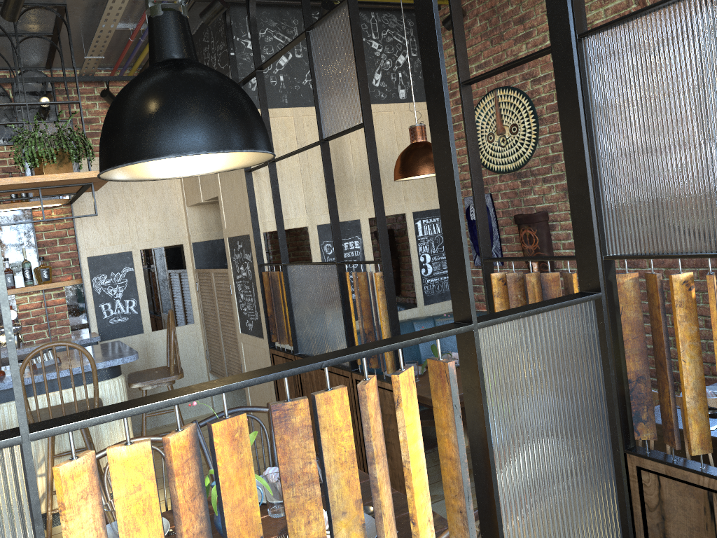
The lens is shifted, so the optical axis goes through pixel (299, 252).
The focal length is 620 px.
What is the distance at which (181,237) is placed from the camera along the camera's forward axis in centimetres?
586

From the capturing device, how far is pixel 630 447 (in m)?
1.89

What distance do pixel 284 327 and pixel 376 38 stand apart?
2.42m

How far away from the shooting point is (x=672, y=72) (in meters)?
1.61

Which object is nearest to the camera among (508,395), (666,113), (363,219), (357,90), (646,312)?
(508,395)

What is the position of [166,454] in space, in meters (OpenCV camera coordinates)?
(-0.18, 0.28, 0.85)

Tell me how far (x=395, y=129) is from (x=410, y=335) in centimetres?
407

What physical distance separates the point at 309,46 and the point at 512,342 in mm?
2526

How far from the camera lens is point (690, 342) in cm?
167

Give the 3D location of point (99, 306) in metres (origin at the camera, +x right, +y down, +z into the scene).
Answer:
(-1.80, 0.48, 5.53)

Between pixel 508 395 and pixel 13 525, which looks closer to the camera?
pixel 13 525

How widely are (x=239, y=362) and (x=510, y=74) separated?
3.02m

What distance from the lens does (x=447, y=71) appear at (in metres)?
4.94

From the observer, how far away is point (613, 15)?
363 cm

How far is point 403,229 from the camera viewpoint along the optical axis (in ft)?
16.2

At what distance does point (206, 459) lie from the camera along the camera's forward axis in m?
2.51

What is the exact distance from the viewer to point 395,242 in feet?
16.1

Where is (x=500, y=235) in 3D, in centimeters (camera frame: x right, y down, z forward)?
(152, -14, 466)

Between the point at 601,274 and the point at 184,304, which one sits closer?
the point at 601,274

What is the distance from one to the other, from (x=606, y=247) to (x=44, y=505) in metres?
3.55

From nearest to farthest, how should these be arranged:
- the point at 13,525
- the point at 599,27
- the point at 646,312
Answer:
the point at 13,525 → the point at 599,27 → the point at 646,312

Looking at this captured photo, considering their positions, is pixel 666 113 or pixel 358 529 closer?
pixel 358 529

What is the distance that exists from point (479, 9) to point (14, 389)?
4572mm
